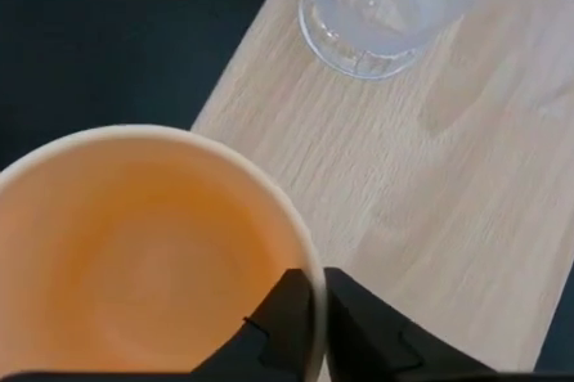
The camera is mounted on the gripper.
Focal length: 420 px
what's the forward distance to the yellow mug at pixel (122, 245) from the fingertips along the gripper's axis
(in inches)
0.6 in
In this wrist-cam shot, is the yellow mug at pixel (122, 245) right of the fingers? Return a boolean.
false
